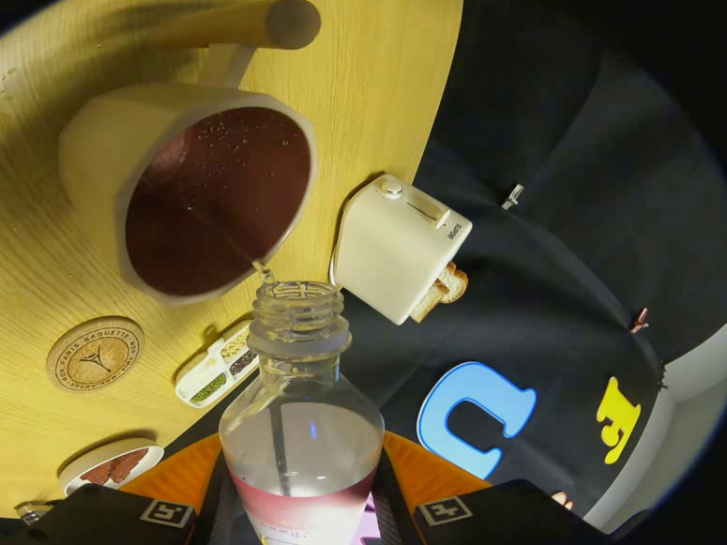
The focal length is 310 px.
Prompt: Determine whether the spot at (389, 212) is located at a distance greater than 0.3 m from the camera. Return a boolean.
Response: True

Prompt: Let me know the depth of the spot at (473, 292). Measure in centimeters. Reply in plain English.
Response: The spot at (473, 292) appears at a camera distance of 79.3 cm.

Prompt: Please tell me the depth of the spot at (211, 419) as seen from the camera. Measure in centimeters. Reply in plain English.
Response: The depth of the spot at (211, 419) is 50.4 cm.

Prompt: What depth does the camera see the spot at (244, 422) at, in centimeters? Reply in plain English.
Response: Looking through the camera, the spot at (244, 422) is about 8.7 cm away.

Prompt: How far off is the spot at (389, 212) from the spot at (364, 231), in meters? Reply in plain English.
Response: The spot at (389, 212) lies at a distance from the spot at (364, 231) of about 0.045 m.

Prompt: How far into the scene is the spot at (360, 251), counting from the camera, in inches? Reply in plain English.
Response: In camera coordinates, the spot at (360, 251) has a depth of 17.1 in.

